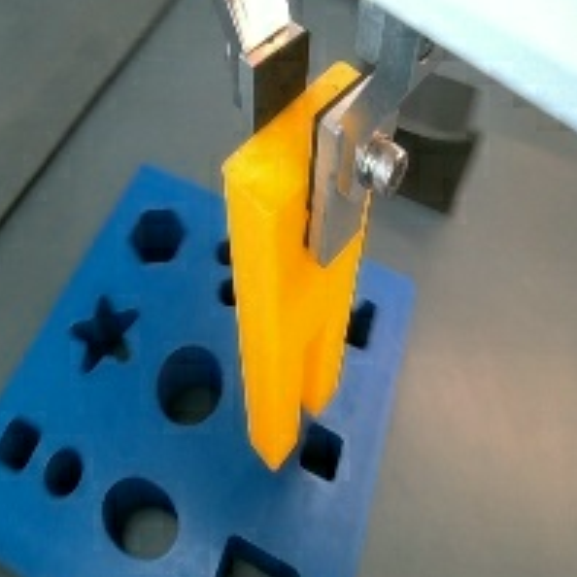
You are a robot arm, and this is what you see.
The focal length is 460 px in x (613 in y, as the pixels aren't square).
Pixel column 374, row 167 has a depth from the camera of 0.116 meters.
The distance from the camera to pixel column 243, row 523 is 0.255 meters.
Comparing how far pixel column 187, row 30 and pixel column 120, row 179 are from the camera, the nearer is pixel column 120, row 179.
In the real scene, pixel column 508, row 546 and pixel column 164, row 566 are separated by 0.224 meters, point to point.
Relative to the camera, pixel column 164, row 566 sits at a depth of 0.242 meters.
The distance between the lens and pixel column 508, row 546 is 0.307 meters.
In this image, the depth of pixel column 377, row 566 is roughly 0.296 meters.
